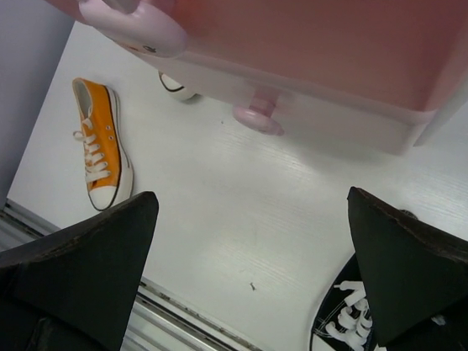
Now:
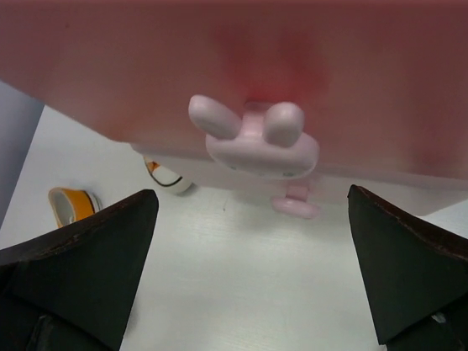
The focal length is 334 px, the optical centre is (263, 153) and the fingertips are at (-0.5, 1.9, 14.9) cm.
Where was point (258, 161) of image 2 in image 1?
[111, 27]
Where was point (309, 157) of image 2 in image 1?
[166, 37]
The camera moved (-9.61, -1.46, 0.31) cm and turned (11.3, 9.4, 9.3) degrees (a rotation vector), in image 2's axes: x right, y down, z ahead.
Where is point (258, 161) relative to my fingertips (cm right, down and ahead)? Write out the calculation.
Match in image 1: (111, 27)
Lens distortion: small
Without the rotation = (111, 27) rotated by (-11.3, -9.4, -9.3) degrees = (34, 121)
Disparity in x = 34 - 258 = -224 px
Pixels from centre = 34 - 263 = -229 px
Depth = (focal length * move right - pixels from centre * move ahead) / disparity = (334 * (-9.61) - (-229) * 0.31) / (-224) = (-3209.74 - (-70.99)) / (-224) = -3138.75 / (-224) = 14.0 cm
Right of the camera = (x - centre x) * depth / focal length = (258 - 263) * 14.0 / 334 = -0.2 cm
Down from the camera = (y - centre y) * depth / focal length = (161 - 153) * 14.0 / 334 = 0.3 cm
Offset = (right, down, depth) - fingertips = (-0.2, 0.3, 14.0) - (-0.5, 1.9, 14.9) = (0.3, -1.6, -0.9) cm
Between the fingers? maybe
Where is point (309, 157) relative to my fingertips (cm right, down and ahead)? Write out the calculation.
Match in image 1: (166, 37)
Lens distortion: small
Without the rotation = (166, 37) rotated by (-11.3, -9.4, -9.3) degrees = (96, 123)
Disparity in x = 96 - 309 = -213 px
Pixels from centre = 96 - 263 = -167 px
Depth = (focal length * move right - pixels from centre * move ahead) / disparity = (334 * (-9.61) - (-167) * 0.31) / (-213) = (-3209.74 - (-51.77)) / (-213) = -3157.97 / (-213) = 14.8 cm
Right of the camera = (x - centre x) * depth / focal length = (309 - 263) * 14.8 / 334 = 2.0 cm
Down from the camera = (y - centre y) * depth / focal length = (157 - 153) * 14.8 / 334 = 0.2 cm
Offset = (right, down, depth) - fingertips = (2.0, 0.2, 14.8) - (-0.5, 1.9, 14.9) = (2.5, -1.7, -0.1) cm
Between the fingers? maybe
